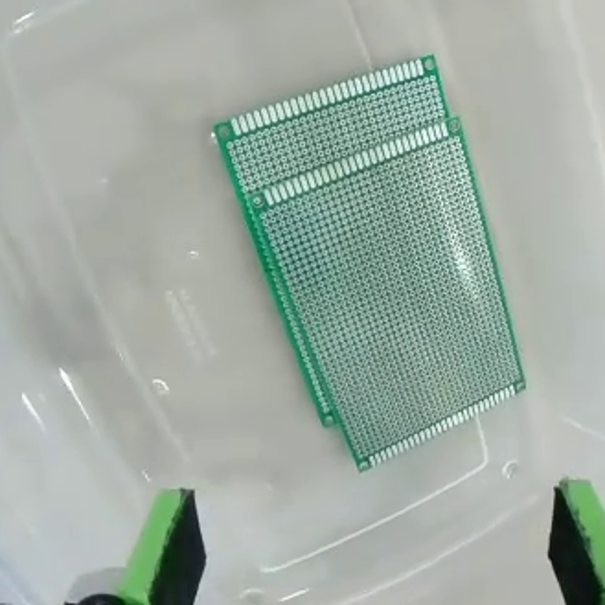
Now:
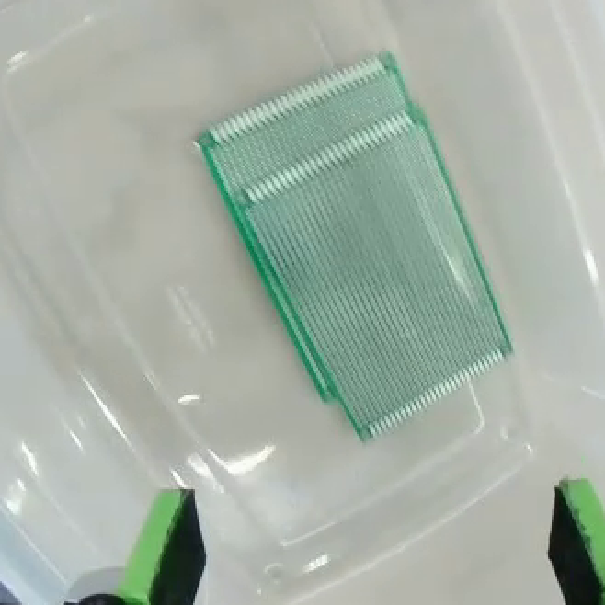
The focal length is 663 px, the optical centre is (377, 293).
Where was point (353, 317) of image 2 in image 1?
[364, 338]
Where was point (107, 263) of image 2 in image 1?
[101, 256]
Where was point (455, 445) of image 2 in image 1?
[454, 480]
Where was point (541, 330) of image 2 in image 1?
[559, 368]
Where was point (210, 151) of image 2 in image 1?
[228, 145]
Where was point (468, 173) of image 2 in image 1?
[502, 196]
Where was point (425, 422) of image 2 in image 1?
[426, 454]
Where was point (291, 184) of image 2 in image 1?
[312, 189]
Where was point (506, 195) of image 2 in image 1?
[541, 224]
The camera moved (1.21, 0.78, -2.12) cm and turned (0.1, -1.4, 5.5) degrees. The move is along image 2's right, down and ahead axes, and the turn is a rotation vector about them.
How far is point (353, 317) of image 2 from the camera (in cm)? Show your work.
Same point in image 1: (364, 338)
Lens distortion: small
With the camera's turn undone = (364, 338) rotated by (-0.1, 1.4, -5.5) degrees = (385, 339)
Disparity in x = 385 - 353 = 32 px
Pixels from centre = 385 - 377 = 8 px
Depth = (focal length · move right - pixels from centre · move ahead) / disparity = (663 · 1.21 - 8 · (-2.12)) / 32 = (802.23 - (-16.96)) / 32 = 819.19 / 32 = 25.6 cm
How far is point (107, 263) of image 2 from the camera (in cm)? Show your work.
Same point in image 1: (101, 256)
Lens distortion: too large to triangulate
Estimated depth ≈ 23.0 cm
